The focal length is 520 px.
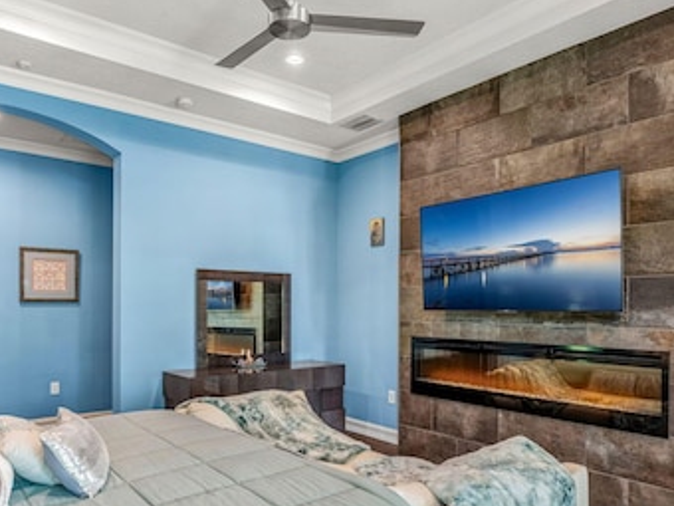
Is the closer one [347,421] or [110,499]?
[110,499]

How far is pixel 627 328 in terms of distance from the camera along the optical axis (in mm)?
3111

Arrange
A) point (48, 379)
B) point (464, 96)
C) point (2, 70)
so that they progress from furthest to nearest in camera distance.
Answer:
point (48, 379)
point (464, 96)
point (2, 70)

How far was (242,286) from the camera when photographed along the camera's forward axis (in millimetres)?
4765

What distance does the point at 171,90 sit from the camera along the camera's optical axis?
3.96 m

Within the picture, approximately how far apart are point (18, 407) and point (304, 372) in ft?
9.61

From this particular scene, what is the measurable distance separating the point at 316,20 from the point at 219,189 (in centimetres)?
236

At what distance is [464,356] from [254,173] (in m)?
2.51

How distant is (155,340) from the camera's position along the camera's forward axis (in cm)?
414

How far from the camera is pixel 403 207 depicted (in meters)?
4.55

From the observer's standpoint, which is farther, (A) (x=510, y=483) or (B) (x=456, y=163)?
(B) (x=456, y=163)

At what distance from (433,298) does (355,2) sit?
6.99 ft

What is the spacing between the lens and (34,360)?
16.2ft

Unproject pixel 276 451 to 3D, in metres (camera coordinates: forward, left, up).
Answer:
(2.03, 0.25, -0.81)

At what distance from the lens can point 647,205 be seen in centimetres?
311

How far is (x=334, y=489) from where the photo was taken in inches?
62.6

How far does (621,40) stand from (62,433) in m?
3.56

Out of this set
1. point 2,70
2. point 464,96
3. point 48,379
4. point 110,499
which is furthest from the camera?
point 48,379

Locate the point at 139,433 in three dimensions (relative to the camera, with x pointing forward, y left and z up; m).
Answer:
(2.23, 0.90, -0.82)

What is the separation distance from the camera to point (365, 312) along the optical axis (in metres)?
5.07

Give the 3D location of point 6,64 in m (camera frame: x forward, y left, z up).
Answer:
(3.47, 2.19, 1.23)

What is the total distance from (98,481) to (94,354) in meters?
4.16

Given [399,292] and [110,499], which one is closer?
[110,499]
